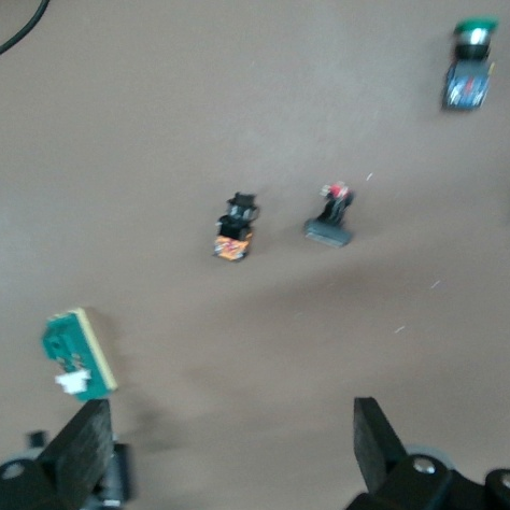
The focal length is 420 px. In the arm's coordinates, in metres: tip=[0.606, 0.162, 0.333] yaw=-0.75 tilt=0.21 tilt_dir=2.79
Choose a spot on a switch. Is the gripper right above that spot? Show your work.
Switch: pixel (79, 350)
Where the gripper would land: (302, 254)
Gap right in the image ≈ -0.275 m
Gap up in the image ≈ -0.119 m
Image right, in the arm's axes = (cos(yaw), sin(yaw)) = (cos(-0.75), sin(-0.75)) = (0.732, -0.682)
Image up, in the arm's axes = (-sin(yaw), cos(yaw)) = (0.682, 0.732)
Move = gap right × image right + gap up × image up = -0.275 × (0.732, -0.682) + (-0.119) × (0.682, 0.732) = (-0.282, 0.100) m
Target = tip + move = (0.606, 0.162) + (-0.282, 0.100) = (0.324, 0.262) m
Distance to move = √((-0.282)² + 0.100²) = 0.299 m
Lined up (within 0.02 m)? 0.299 ≥ 0.02, so no
